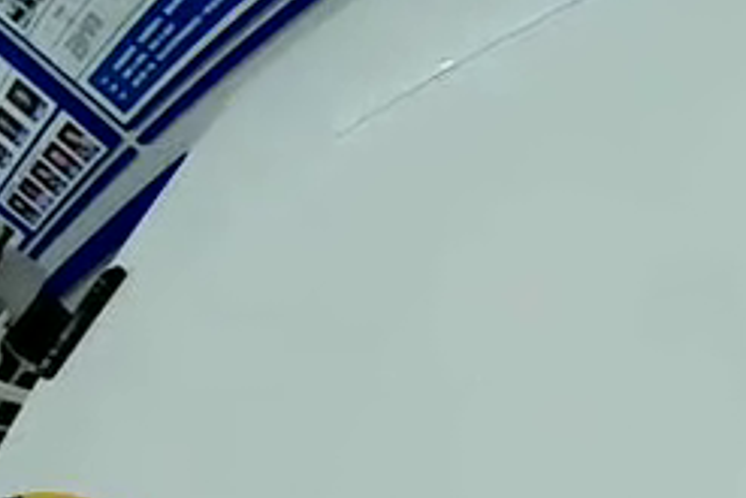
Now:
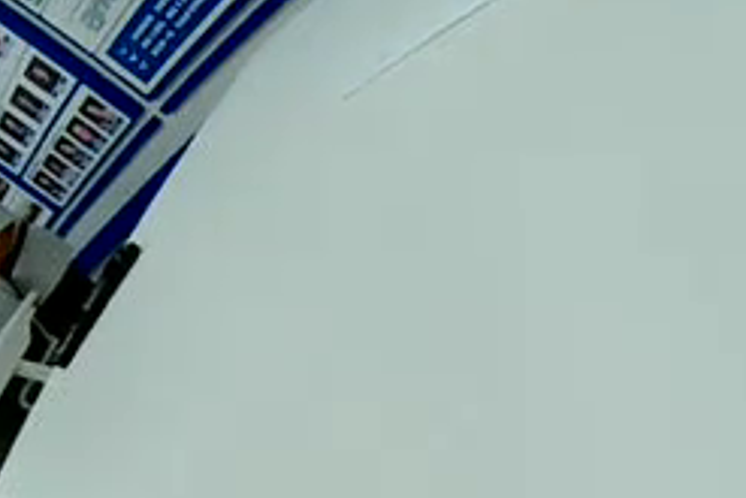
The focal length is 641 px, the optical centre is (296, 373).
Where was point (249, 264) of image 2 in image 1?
[234, 287]
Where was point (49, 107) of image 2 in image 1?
[28, 130]
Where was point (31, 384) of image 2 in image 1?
[0, 404]
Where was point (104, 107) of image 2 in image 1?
[81, 134]
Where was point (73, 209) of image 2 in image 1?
[46, 233]
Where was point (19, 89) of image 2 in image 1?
[0, 110]
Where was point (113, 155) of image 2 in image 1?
[87, 182]
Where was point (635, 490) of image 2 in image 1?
[535, 440]
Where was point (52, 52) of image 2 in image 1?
[35, 76]
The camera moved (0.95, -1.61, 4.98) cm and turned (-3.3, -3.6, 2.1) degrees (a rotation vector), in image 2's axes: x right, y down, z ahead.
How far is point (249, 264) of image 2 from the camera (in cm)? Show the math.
In image 1: (234, 287)
Lens distortion: small
Corrected for the turn = (234, 287) rotated by (3.3, 3.6, -2.1) degrees = (270, 251)
Parallax in x = 270 − 249 = 21 px
Pixels from centre = 270 − 296 = -26 px
Depth = (focal length × move right − pixels from centre × move ahead) / parallax = (641 × 0.95 − (-26) × 4.98) / 21 = (608.95 − (-129.48)) / 21 = 738.43 / 21 = 35.2 cm
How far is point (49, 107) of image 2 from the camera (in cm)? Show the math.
In image 1: (28, 130)
Lens distortion: too large to triangulate
Depth by eye ≈ 285.8 cm
